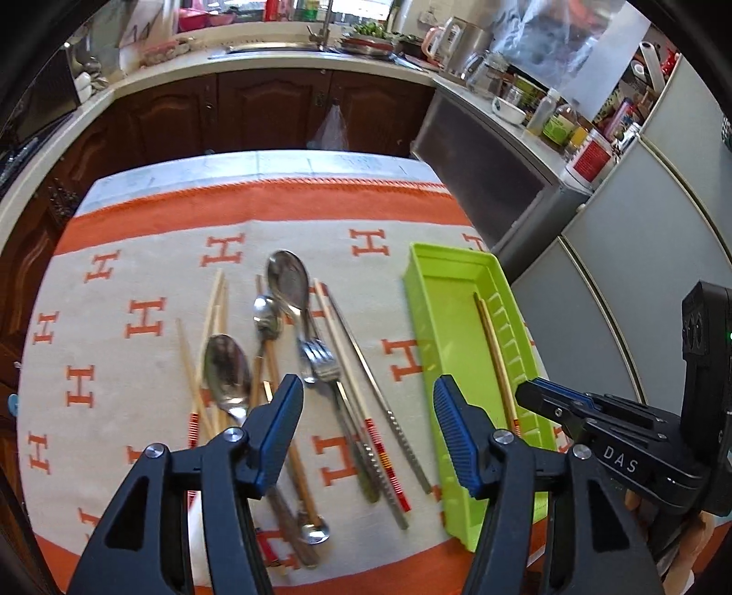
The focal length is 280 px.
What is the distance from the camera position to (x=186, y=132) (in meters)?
0.631

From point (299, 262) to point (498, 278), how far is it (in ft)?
0.741

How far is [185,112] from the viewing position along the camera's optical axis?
56.9 cm

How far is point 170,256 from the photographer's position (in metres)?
0.261

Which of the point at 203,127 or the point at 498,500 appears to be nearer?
the point at 498,500

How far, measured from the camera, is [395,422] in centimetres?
23.2

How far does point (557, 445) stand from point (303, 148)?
3.525 feet

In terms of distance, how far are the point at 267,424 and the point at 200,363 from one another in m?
0.177

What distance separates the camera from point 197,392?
20.4 centimetres

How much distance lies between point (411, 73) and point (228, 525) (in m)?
1.093

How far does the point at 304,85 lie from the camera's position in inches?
26.02

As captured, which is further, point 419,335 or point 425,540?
point 419,335

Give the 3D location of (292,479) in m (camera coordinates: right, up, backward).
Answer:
(-0.057, -0.134, -0.189)

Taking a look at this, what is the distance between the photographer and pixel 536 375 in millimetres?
243

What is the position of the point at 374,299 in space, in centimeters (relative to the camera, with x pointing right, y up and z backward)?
(1.0, 1.2, -29.6)

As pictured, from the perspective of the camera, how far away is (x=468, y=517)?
0.161m

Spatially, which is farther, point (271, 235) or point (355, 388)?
point (271, 235)

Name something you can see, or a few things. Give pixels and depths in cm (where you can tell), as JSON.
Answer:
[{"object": "sink", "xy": [275, 46]}, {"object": "large spoon", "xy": [286, 279], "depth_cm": 26.0}, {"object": "lime-green tray", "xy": [449, 330], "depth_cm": 29.8}, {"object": "smaller spoon", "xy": [227, 371], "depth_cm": 19.8}, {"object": "fork", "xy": [318, 362], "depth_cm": 22.9}, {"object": "orange-and-cream cloth", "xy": [137, 275], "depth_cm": 23.9}]
